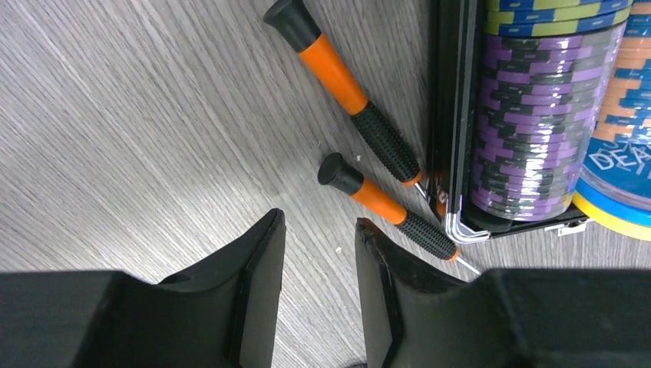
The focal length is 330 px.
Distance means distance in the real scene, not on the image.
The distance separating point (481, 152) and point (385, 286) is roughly 3.0 inches.
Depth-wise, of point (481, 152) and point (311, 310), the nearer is point (481, 152).
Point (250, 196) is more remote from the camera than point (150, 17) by 1.7 inches.
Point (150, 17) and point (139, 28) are 0.2 inches apart.
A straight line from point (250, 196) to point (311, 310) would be 3.6 inches long.
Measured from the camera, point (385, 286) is 2.9 inches away.
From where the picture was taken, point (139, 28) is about 4.6 inches away.
